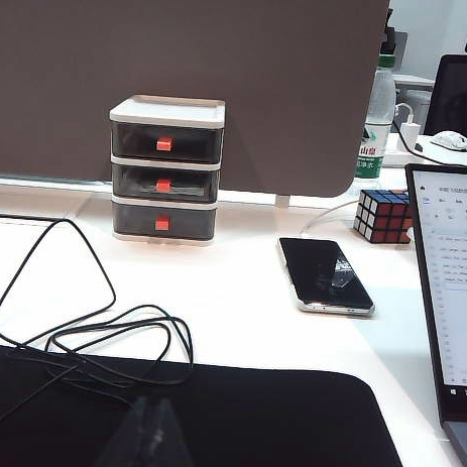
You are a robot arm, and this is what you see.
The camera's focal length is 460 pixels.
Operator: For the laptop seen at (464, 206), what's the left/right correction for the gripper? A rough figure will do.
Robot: Right by 22 centimeters
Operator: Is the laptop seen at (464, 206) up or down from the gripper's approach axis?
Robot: Down
